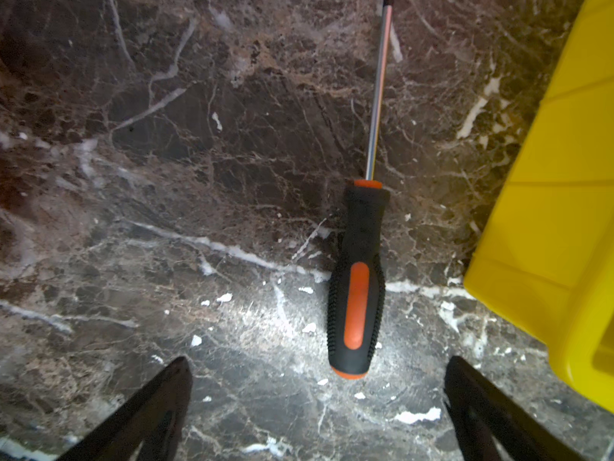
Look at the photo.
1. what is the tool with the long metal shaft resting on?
it's lying on a marble-look surface with white veins.
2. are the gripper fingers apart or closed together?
apart
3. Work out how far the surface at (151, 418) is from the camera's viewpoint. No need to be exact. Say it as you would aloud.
Seventy-five millimetres.
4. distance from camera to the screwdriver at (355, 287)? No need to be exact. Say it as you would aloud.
One hundred thirty millimetres.
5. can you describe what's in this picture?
a screwdriver with a black and orange handle lies on a dark brown and grey marble-look surface with white veins. part of a bright yellow plastic object shows along the right side. two blurry dark gripper fingers poke in at the bottom.
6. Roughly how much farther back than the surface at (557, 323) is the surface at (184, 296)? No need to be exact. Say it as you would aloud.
Sixty-two millimetres.
